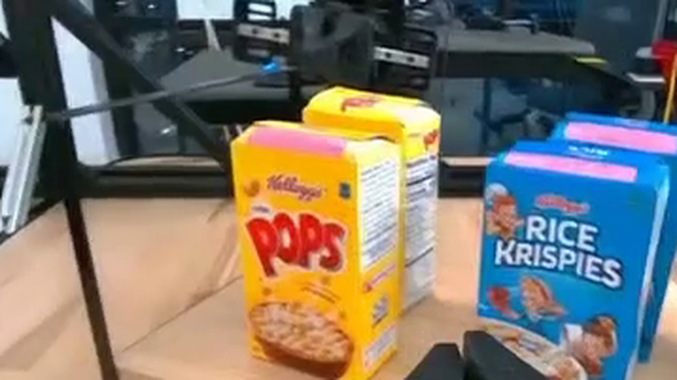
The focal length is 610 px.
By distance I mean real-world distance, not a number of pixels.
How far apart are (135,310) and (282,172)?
0.820ft

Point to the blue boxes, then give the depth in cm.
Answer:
[575, 269], 24.7 cm

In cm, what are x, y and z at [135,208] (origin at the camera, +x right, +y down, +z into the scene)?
(-22.8, 2.3, 72.8)

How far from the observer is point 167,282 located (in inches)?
21.06

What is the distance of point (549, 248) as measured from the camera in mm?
251

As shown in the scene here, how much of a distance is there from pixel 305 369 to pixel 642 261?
0.576 feet

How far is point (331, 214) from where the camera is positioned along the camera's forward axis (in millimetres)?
288

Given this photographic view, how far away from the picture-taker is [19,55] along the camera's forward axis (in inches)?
27.19

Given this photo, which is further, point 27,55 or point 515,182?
point 27,55

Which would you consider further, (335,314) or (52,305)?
(52,305)

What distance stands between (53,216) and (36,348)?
0.293 meters

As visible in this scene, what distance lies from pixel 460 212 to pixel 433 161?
0.997 ft

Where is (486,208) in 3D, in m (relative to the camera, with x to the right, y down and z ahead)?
(0.063, 0.008, 0.260)

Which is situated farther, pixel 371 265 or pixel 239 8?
pixel 239 8

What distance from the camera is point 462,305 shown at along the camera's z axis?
0.401m

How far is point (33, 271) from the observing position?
561 mm

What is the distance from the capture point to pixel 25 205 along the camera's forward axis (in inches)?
26.49

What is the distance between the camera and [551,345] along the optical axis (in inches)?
10.30
